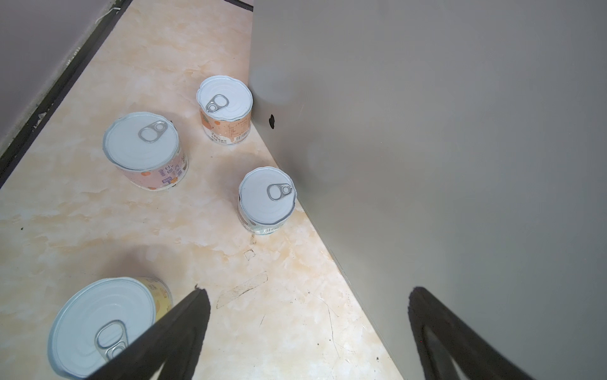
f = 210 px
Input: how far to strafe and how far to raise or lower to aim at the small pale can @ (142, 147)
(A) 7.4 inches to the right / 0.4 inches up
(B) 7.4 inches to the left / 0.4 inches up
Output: (B)
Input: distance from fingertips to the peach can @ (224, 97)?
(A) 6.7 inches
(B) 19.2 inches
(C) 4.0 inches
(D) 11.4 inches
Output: (D)
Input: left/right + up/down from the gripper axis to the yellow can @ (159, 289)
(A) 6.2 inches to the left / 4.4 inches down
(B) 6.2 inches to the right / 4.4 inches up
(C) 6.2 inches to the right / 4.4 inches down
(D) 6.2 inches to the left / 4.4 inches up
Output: (A)
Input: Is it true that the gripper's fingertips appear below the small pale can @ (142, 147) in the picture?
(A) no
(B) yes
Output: (B)
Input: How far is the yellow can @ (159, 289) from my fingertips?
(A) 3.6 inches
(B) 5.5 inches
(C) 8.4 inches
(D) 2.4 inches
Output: (C)
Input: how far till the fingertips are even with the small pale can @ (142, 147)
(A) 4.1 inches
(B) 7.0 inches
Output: (B)
